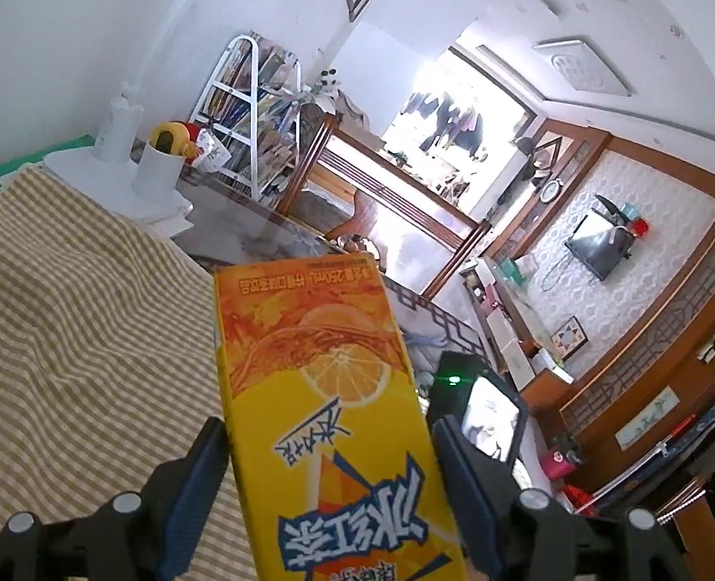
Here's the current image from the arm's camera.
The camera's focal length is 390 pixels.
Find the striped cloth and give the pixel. (x=36, y=338)
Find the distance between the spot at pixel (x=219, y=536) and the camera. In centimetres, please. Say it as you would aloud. twenty-three centimetres
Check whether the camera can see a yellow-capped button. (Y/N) N
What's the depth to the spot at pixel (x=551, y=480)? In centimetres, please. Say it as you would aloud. two hundred ten centimetres
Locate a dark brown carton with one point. not in this picture
